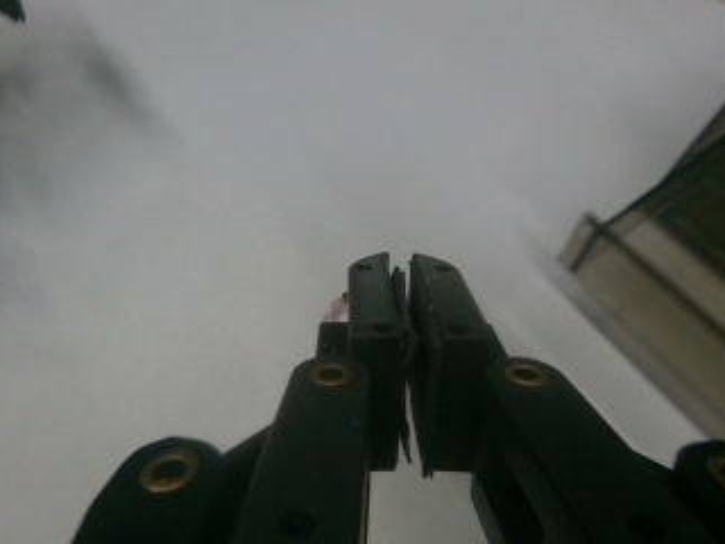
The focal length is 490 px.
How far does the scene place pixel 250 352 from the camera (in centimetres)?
19.0

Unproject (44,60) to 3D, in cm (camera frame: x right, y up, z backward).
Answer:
(-18.2, 12.1, -27.5)

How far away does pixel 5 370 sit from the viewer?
185 mm

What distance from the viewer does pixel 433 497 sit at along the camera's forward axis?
165 mm

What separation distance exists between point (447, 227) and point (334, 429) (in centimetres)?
17.0

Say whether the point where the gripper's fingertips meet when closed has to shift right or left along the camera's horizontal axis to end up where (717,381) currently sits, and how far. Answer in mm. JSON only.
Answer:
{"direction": "right", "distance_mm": 95}

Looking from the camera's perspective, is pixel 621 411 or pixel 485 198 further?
pixel 485 198

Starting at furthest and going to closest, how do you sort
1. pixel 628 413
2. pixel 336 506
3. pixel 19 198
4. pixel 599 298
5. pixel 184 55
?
pixel 184 55
pixel 19 198
pixel 599 298
pixel 628 413
pixel 336 506

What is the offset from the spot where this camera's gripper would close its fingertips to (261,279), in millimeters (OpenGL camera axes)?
(-48, 3, -94)

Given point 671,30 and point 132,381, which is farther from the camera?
point 671,30

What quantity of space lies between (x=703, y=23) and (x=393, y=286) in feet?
1.039

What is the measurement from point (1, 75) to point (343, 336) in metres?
0.293

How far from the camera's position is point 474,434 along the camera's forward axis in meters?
0.078

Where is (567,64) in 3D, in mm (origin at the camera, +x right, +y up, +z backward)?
(114, 116, -277)

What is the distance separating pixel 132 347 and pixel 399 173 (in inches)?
5.51

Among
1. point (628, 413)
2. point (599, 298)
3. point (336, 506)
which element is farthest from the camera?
point (599, 298)

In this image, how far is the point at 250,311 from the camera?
199mm

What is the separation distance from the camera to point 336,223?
0.221m

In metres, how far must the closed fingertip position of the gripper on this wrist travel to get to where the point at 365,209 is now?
0.118

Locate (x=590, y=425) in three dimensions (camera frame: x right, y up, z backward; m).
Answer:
(0.028, -0.019, -0.062)

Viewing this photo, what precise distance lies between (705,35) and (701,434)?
9.44 inches

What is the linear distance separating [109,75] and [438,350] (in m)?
0.274

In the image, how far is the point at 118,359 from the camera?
188 mm

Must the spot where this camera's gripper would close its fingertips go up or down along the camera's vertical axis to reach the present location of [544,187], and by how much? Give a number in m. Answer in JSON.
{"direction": "up", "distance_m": 0.046}

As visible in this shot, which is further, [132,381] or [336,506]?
[132,381]

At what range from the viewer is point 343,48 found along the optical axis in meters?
0.283

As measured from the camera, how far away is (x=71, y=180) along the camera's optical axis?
0.232m
